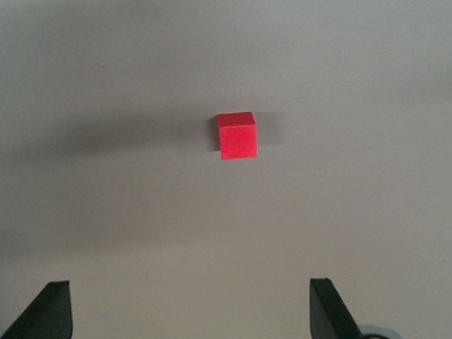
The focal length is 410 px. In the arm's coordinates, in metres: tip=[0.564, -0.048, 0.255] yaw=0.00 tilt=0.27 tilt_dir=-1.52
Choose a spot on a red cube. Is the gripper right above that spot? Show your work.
Red cube: pixel (237, 127)
Where the gripper would land: (199, 100)
Offset right in the picture ≈ 0.036 m
Offset up in the picture ≈ -0.018 m
Picture right, in the arm's axes = (cos(yaw), sin(yaw)) = (cos(0.00), sin(0.00)) = (1.000, 0.000)
Picture up, in the arm's axes = (-sin(yaw), cos(yaw)) = (0.000, 1.000)
Move = offset right × picture right + offset up × picture up = 0.036 × (1.000, 0.000) + (-0.018) × (0.000, 1.000) = (0.036, -0.018) m
New position = tip + move = (0.564, -0.048) + (0.036, -0.018) = (0.600, -0.066) m
Distance to move = √(0.036² + (-0.018)²) = 0.040 m
Lined up (within 0.02 m)? 0.040 ≥ 0.02, so no
